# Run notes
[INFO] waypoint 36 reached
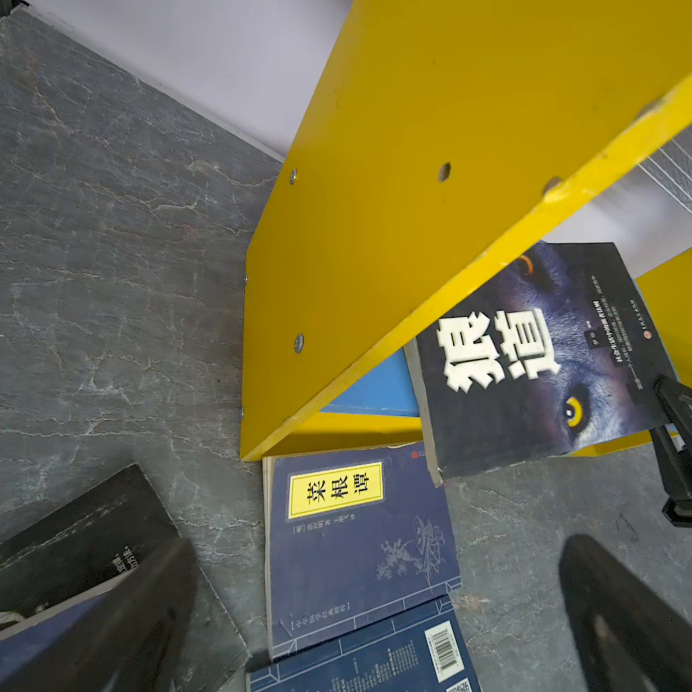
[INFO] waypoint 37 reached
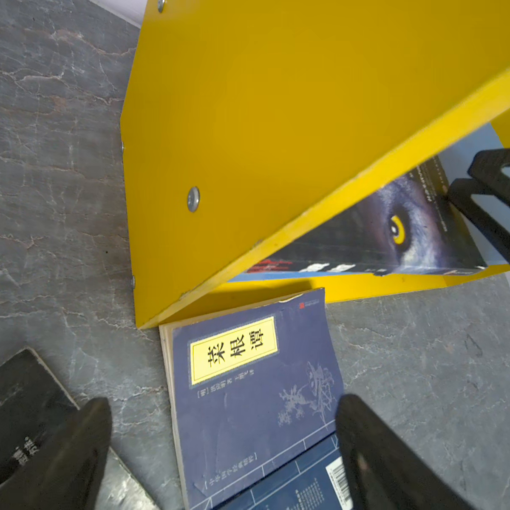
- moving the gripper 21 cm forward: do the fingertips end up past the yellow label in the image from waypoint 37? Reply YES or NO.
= YES
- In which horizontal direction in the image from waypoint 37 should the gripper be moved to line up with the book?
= right
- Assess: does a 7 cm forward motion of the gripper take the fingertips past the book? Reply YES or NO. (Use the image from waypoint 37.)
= NO
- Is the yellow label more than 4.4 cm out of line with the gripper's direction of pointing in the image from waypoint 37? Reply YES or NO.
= YES
